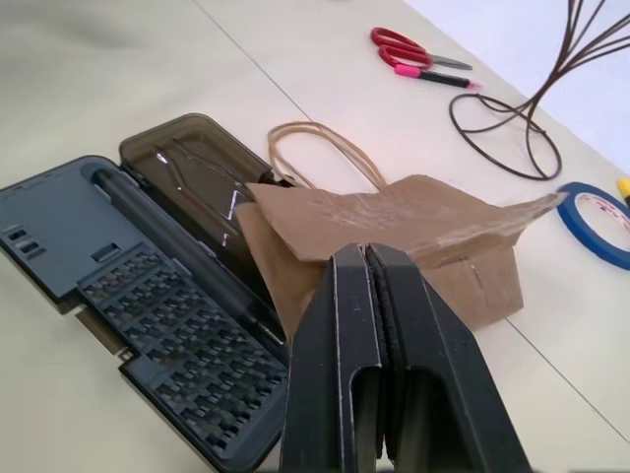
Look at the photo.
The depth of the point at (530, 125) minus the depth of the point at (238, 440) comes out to 15.0 inches.
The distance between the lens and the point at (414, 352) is 2.4 inches.
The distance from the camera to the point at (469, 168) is 18.0 inches.
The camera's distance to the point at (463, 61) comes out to 24.5 inches.
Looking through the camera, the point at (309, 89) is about 17.6 inches away.
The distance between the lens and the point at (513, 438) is 2.1 inches.
